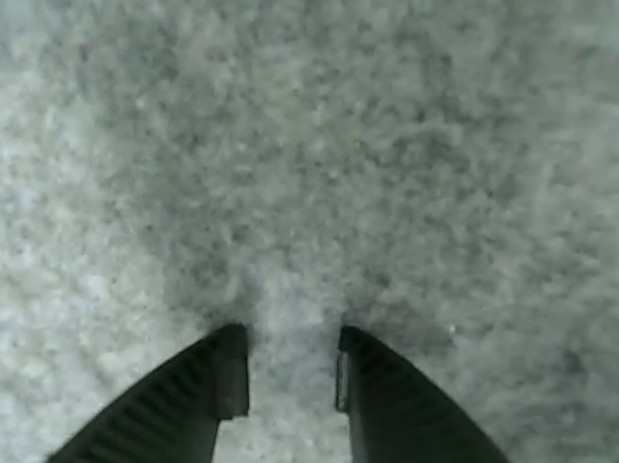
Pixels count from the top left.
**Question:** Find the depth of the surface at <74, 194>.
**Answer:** 10.0 centimeters

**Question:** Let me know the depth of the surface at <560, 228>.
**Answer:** 11.0 centimeters

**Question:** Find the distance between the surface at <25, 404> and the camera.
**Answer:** 12.1 centimeters

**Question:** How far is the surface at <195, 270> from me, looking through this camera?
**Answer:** 10.9 centimeters

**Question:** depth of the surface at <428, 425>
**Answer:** 9.6 centimeters

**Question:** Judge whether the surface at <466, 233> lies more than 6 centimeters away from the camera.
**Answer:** Yes

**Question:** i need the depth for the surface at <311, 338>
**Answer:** 11.8 centimeters

